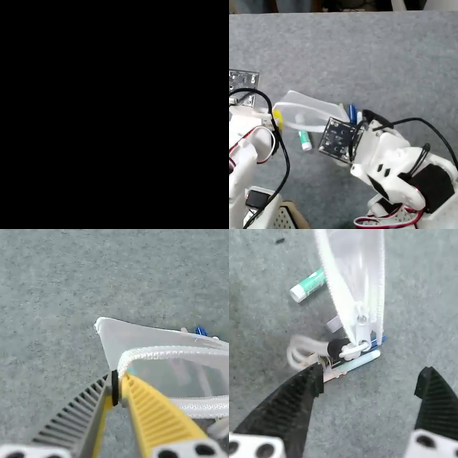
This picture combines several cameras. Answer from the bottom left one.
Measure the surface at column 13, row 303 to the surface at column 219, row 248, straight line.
35.8 centimetres
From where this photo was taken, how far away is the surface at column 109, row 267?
38.4 centimetres
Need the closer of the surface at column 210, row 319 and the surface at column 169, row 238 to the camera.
The surface at column 210, row 319
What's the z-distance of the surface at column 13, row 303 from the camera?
35.5 centimetres
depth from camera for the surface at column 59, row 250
39.4 centimetres
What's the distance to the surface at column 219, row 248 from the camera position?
40.5 centimetres
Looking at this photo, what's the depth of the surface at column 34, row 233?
40.6 centimetres
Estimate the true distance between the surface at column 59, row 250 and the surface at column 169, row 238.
19.4 centimetres
